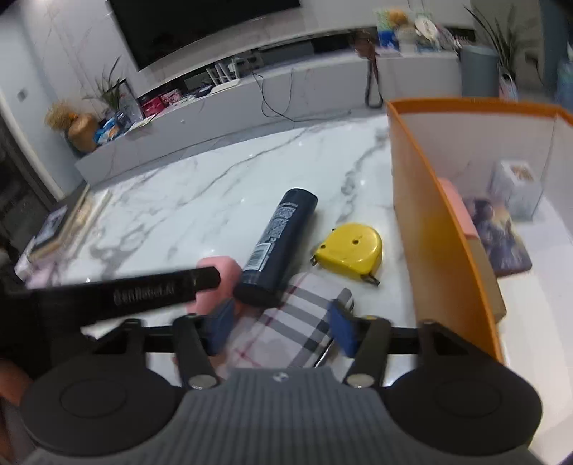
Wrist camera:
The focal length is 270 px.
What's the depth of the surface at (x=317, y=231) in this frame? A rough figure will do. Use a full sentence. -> Seen from the camera, the surface at (x=317, y=231) lies at a depth of 28 cm.
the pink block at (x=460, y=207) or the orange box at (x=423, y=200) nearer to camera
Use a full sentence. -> Between the orange box at (x=423, y=200) and the pink block at (x=460, y=207), the nearer to the camera turns out to be the orange box.
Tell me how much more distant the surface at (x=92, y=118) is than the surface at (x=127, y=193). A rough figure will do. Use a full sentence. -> The additional distance from the camera to the surface at (x=92, y=118), beyond the surface at (x=127, y=193), is 120 cm.
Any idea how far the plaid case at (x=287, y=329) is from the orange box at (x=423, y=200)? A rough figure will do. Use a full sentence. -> The distance from the plaid case at (x=287, y=329) to the orange box at (x=423, y=200) is 13 cm.
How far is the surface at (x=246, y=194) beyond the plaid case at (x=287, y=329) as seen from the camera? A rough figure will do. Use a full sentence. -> The depth of the surface at (x=246, y=194) minus the depth of the plaid case at (x=287, y=329) comes out to 17 cm.
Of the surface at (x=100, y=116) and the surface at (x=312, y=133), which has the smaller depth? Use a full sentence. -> When the surface at (x=100, y=116) and the surface at (x=312, y=133) are compared by distance to the camera, the closer is the surface at (x=312, y=133).
